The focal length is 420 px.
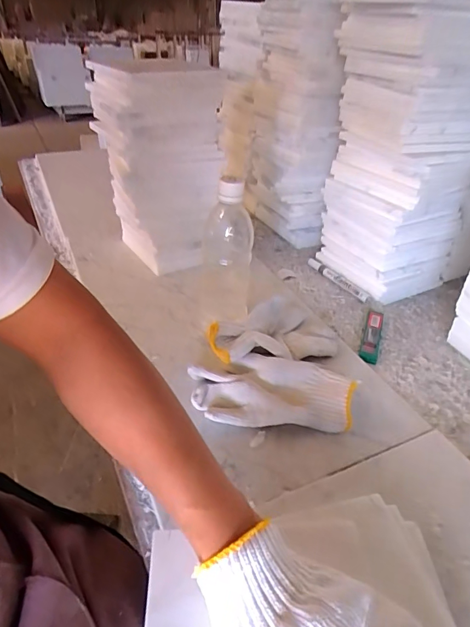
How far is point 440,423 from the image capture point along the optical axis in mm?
487

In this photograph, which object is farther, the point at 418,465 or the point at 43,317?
the point at 418,465

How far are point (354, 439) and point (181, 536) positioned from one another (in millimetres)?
222

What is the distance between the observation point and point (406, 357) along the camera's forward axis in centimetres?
58.3

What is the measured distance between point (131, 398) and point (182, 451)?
0.05m

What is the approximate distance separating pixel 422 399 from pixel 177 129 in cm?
49.7

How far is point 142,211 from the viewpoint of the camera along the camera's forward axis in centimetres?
66.5

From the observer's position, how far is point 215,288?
0.61 metres

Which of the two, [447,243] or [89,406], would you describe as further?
[447,243]

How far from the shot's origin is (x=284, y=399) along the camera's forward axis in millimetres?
471

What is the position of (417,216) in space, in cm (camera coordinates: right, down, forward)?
(26.4, -14.1, 61.3)

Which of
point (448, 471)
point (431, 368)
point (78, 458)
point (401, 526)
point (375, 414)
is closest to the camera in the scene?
point (401, 526)

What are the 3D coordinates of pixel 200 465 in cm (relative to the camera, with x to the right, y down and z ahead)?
(-2.3, 10.3, 28.6)

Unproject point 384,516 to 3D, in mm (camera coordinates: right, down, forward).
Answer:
(121, 164, 343)

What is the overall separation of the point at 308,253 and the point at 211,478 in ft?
2.03

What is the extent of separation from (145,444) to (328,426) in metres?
0.23

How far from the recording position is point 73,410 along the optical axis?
30.9cm

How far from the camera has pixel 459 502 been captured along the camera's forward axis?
0.39 metres

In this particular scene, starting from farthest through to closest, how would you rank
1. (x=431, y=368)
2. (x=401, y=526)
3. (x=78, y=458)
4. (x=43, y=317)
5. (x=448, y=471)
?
1. (x=78, y=458)
2. (x=431, y=368)
3. (x=448, y=471)
4. (x=401, y=526)
5. (x=43, y=317)

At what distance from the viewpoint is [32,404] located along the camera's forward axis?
4.762 feet

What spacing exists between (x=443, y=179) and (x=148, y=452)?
539 mm

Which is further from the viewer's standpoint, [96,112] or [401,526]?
[96,112]

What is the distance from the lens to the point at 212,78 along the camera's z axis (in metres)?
0.58
